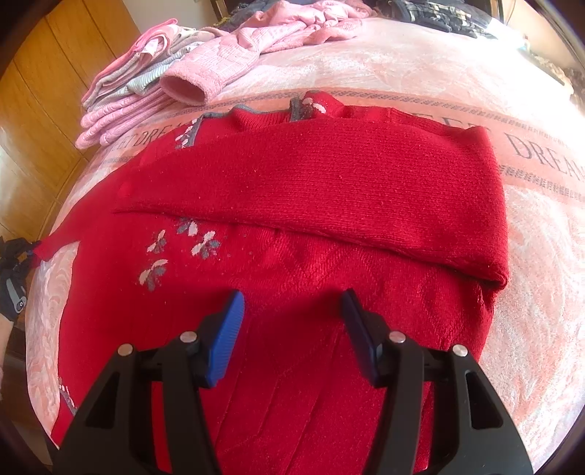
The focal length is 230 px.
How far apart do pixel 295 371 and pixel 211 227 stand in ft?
0.379

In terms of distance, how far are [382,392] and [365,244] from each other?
0.278 feet

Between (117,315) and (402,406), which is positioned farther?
(117,315)

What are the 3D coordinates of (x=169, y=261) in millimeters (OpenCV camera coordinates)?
(-96, 17, 153)

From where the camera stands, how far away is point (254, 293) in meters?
0.129

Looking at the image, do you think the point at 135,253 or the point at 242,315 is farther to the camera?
the point at 135,253

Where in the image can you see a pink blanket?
[529,292]

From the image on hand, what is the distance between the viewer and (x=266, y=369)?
10.8 centimetres

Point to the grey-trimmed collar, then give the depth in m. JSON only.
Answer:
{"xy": [262, 118], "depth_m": 0.217}

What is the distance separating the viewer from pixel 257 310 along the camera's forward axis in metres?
0.124

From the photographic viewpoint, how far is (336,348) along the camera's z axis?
10.6 cm

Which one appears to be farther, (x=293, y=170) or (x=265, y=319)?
(x=293, y=170)

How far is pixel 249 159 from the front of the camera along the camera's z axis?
0.571 feet

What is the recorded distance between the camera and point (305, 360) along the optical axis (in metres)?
0.107

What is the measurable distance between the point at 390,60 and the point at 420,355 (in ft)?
1.383

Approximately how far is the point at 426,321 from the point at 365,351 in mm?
51

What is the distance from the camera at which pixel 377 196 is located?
135mm

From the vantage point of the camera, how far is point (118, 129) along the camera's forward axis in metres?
0.374

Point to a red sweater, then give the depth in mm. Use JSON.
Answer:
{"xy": [277, 292], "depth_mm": 126}

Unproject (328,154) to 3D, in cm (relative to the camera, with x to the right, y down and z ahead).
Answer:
(2.5, -6.3, 15.5)
